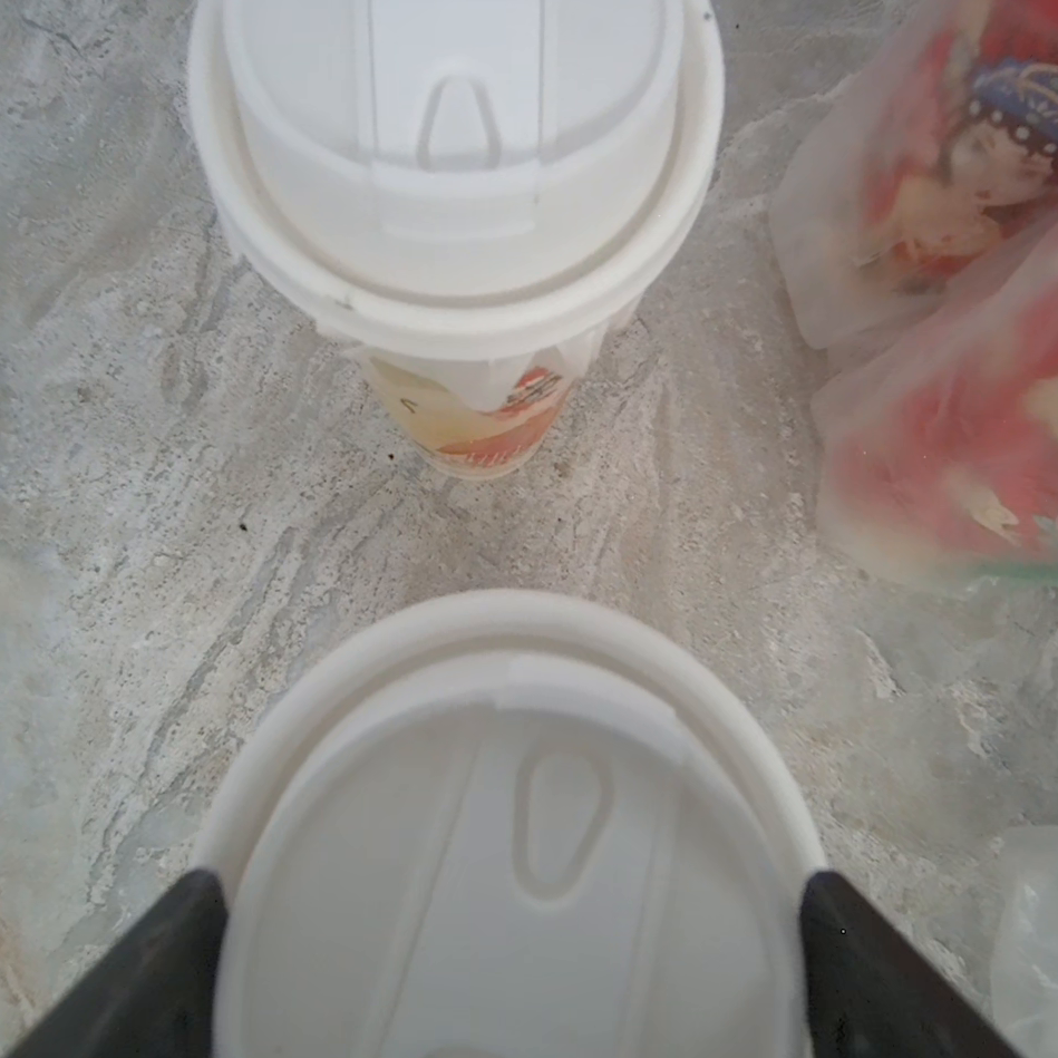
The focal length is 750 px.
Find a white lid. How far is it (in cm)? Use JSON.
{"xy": [515, 837], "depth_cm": 9.0}
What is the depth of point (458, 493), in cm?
28.1
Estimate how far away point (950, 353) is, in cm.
18.8
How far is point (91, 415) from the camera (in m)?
0.280
